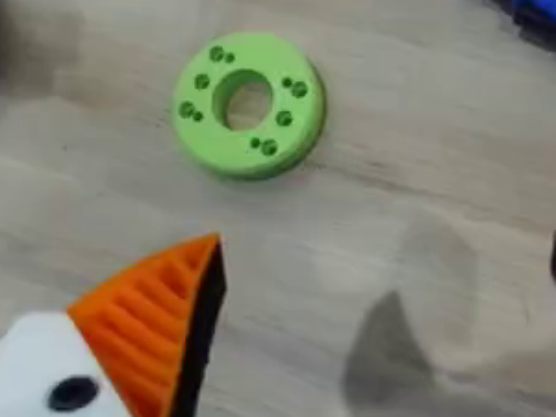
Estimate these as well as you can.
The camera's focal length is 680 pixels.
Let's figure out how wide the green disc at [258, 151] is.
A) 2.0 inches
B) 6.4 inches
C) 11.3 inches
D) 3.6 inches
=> D)
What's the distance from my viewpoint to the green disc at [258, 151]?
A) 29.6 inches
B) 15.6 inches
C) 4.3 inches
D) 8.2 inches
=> B)
